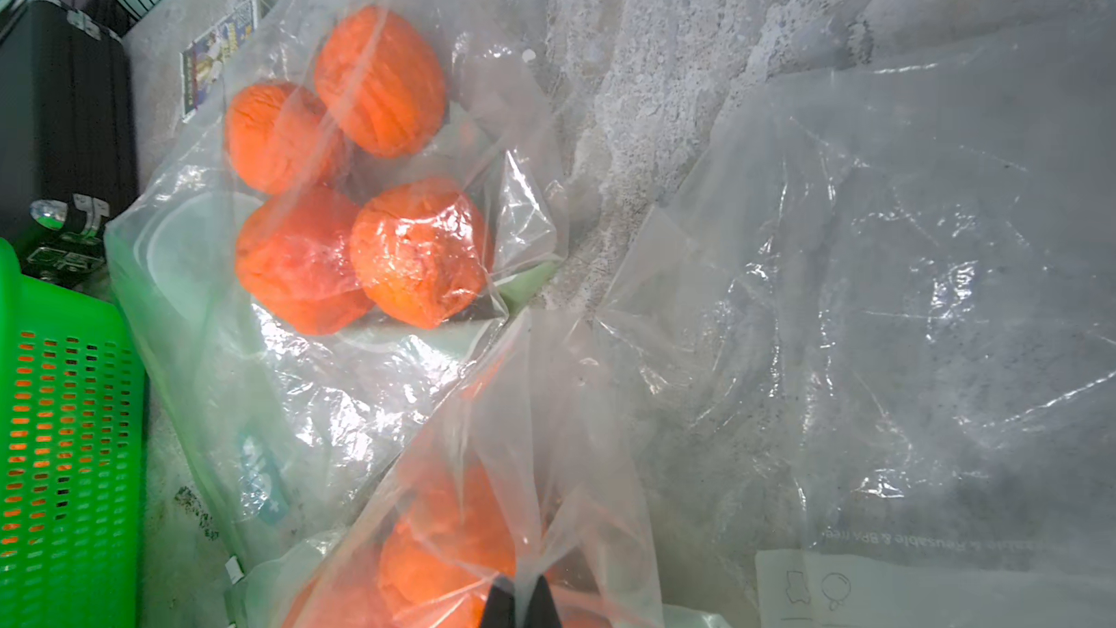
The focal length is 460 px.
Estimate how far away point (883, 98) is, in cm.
17.8
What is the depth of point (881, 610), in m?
0.163
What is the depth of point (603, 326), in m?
0.212
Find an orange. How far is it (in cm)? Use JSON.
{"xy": [377, 83], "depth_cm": 21.9}
